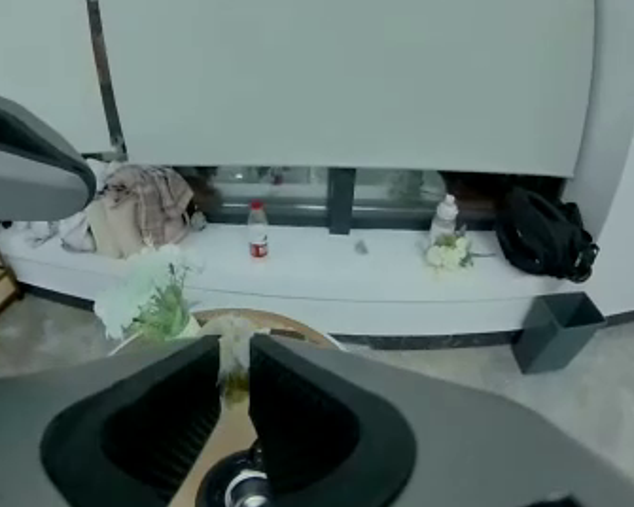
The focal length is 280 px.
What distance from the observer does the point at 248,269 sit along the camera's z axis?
0.972 metres

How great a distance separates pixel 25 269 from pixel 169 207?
967 mm

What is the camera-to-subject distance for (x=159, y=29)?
62.1 centimetres

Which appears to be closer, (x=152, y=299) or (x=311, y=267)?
(x=152, y=299)

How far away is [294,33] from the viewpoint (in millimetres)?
678

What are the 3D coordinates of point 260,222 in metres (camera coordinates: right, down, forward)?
(-0.176, -0.096, 0.889)

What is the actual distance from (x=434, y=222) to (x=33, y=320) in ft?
6.133

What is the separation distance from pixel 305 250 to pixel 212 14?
2.814 ft

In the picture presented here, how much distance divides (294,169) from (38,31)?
1.202 m

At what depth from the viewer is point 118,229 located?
2.764 feet

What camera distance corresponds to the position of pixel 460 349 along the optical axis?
123.3 cm

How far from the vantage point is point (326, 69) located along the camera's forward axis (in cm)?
74.9

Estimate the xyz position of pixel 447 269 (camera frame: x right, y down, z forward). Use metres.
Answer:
(0.452, 0.064, 1.013)

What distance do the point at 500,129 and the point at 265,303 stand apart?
1.003 metres

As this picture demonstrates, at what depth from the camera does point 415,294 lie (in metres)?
1.011

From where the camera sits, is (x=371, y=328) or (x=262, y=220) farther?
(x=371, y=328)

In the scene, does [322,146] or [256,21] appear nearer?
[256,21]

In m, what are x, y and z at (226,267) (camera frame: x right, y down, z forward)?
(-0.309, 0.056, 0.964)

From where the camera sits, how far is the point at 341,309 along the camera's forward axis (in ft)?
3.468

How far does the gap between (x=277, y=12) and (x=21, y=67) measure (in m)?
1.094

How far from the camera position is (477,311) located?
3.572ft
